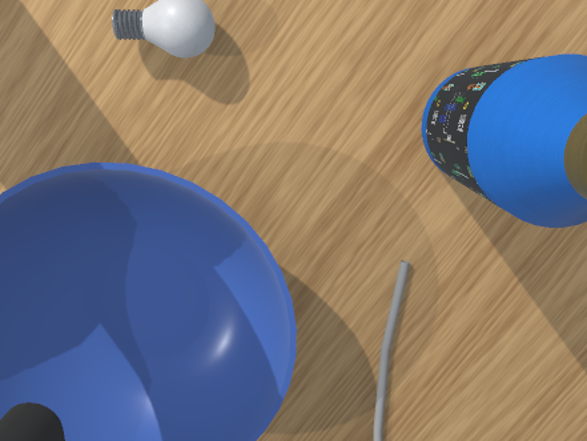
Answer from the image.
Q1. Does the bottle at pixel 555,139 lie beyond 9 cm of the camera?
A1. Yep

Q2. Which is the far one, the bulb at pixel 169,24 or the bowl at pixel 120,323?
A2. Of the pair the bulb at pixel 169,24 and the bowl at pixel 120,323, the one farther out is the bowl.

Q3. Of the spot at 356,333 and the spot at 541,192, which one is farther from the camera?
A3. Looking at the spot at 541,192 and the spot at 356,333, the one further back is the spot at 356,333.

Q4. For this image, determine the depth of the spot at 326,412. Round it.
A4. The depth of the spot at 326,412 is 37 cm.

